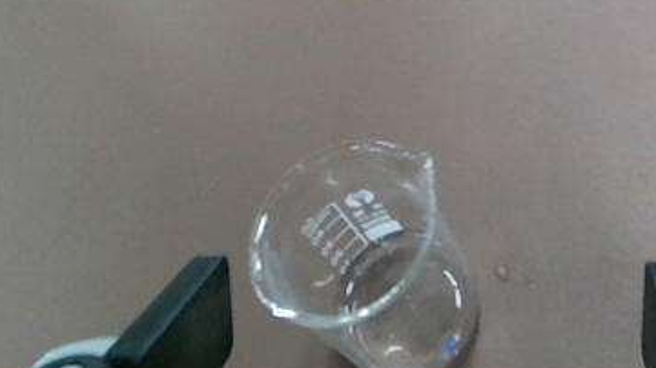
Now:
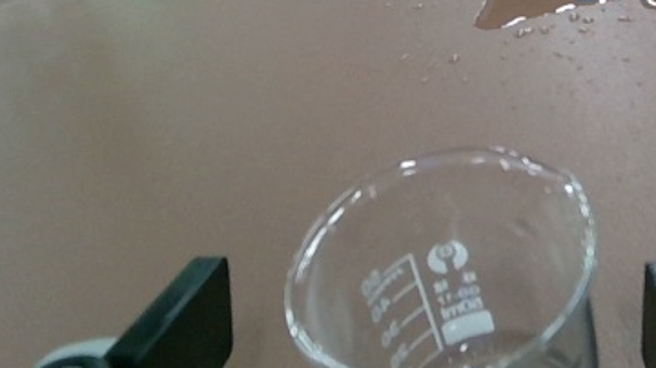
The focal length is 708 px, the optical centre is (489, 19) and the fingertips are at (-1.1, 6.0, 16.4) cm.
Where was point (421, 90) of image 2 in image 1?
[349, 6]
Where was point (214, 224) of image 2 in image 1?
[182, 173]
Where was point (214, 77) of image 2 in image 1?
out of view
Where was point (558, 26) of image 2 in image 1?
out of view
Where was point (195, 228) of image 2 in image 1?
[167, 178]
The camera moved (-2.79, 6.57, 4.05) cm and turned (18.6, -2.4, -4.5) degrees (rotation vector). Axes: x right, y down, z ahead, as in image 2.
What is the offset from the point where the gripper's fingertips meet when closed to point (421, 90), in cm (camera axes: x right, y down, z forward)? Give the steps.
In image 1: (349, 6)
Lens distortion: small
With the camera's turn undone = (349, 6) rotated by (-18.6, 2.4, 4.5) degrees = (366, 231)
Shift in y = 231 - 90 = 141 px
Pixels from centre = 231 - 19 = 212 px
Depth = (focal length · move down - pixels from centre · move ahead) / shift = (708 · 6.57 - 212 · 4.05) / 141 = (4651.56 - 858.6) / 141 = 3792.96 / 141 = 26.9 cm
Right of the camera = (x - centre x) · depth / focal length = (421 - 489) · 26.9 / 708 = -2.6 cm
Down from the camera = (y - centre y) · depth / focal length = (90 - 19) · 26.9 / 708 = 2.7 cm
From the fingertips = (right, down, depth) - fingertips = (-2.6, 2.7, 26.9) - (-1.1, 6.0, 16.4) = (-1.5, -3.3, 10.5) cm
If I closed now, would that point be between the fingertips? no
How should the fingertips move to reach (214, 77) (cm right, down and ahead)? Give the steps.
In image 1: out of view, so can't triangulate
Estimated depth ≈ 31.1 cm
Right of the camera = (x - centre x) · depth / focal length = (214 - 489) · 31.1 / 708 = -12.1 cm
Down from the camera = (y - centre y) · depth / focal length = (77 - 19) · 31.1 / 708 = 2.5 cm
From the fingertips = (right, down, depth) - fingertips = (-12.1, 2.5, 31.1) - (-1.1, 6.0, 16.4) = (-11.0, -3.5, 14.7) cm
If I closed now, would that point be between the fingertips? no
